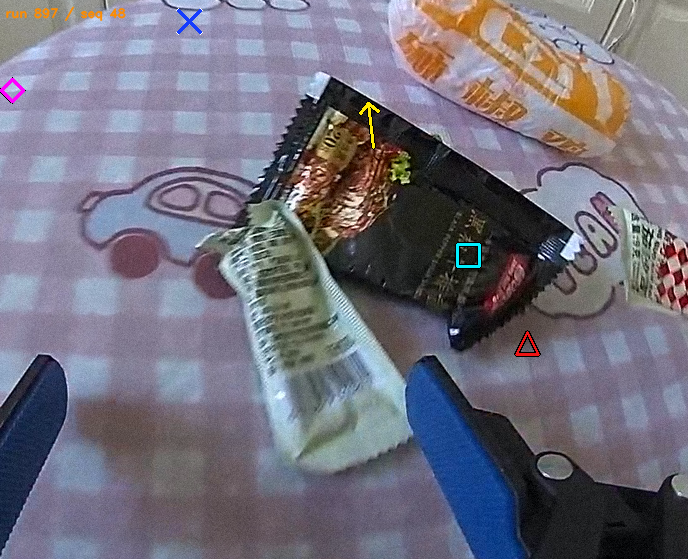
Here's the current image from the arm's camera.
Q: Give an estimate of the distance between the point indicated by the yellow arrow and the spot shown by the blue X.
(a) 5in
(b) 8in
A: a
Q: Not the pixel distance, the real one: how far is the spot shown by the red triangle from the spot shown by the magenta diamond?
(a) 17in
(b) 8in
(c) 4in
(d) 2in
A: b
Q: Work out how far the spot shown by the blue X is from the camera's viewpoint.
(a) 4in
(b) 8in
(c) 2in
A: b
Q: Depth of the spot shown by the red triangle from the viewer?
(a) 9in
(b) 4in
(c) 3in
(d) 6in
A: d
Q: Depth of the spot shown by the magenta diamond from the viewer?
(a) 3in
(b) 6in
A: b
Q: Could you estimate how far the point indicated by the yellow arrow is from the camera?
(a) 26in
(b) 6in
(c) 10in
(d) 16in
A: b
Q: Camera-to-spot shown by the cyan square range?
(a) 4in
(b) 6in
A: b
